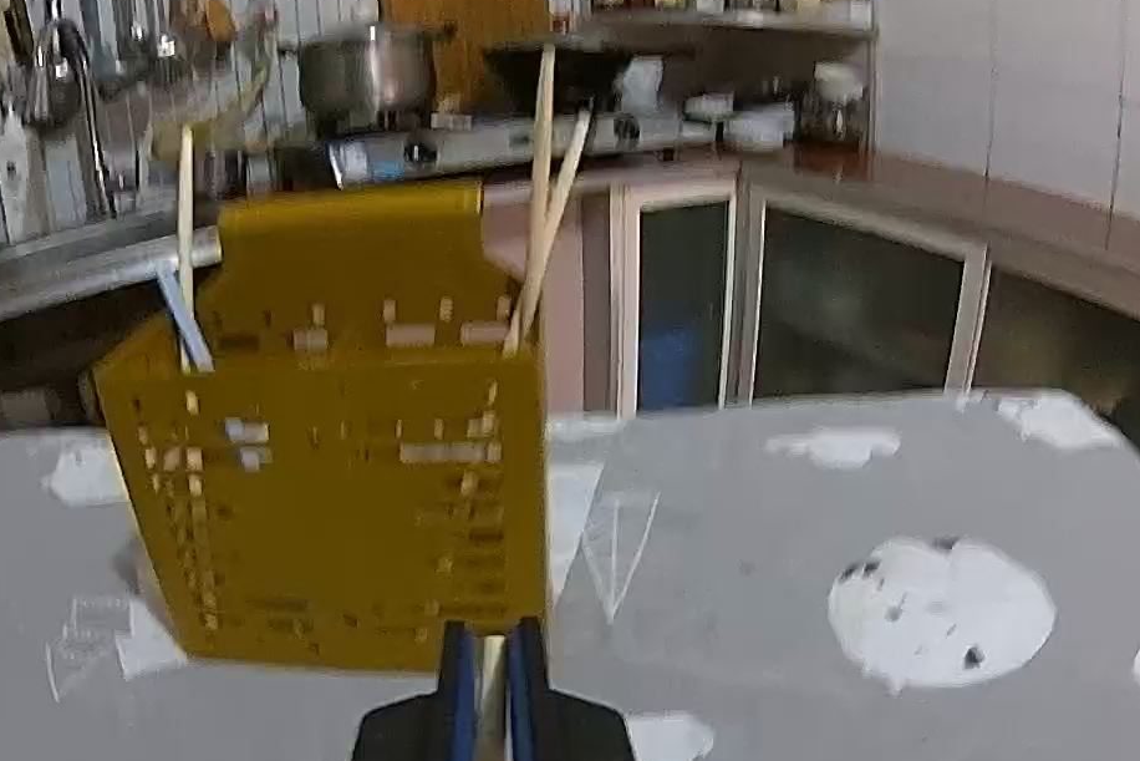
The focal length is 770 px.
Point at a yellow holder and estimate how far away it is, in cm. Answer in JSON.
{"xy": [342, 491], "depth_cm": 25.0}
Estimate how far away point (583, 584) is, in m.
0.324
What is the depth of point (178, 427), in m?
0.245
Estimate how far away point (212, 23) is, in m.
1.273
